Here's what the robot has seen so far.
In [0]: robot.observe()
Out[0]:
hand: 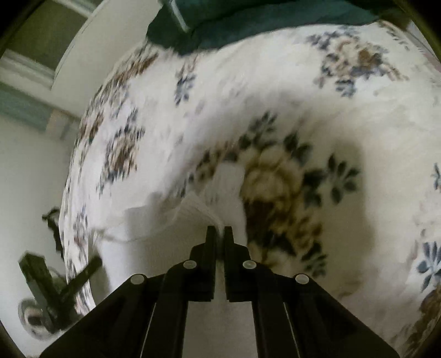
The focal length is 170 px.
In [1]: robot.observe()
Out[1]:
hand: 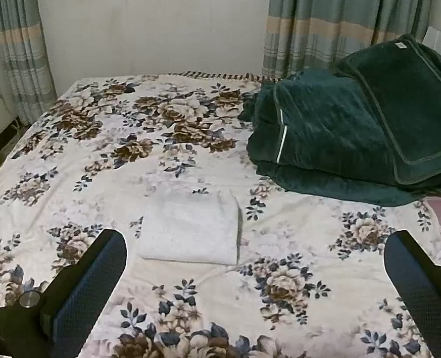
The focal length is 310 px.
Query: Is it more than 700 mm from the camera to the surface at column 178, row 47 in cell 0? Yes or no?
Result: no
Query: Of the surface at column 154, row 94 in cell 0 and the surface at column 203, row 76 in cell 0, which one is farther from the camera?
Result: the surface at column 154, row 94 in cell 0
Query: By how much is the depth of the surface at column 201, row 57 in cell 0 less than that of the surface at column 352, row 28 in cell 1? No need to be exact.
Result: 1295 mm
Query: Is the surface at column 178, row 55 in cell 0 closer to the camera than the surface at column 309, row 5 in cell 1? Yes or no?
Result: yes
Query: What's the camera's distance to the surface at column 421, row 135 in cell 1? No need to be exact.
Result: about 940 mm
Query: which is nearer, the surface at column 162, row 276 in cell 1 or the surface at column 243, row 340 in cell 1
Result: the surface at column 243, row 340 in cell 1
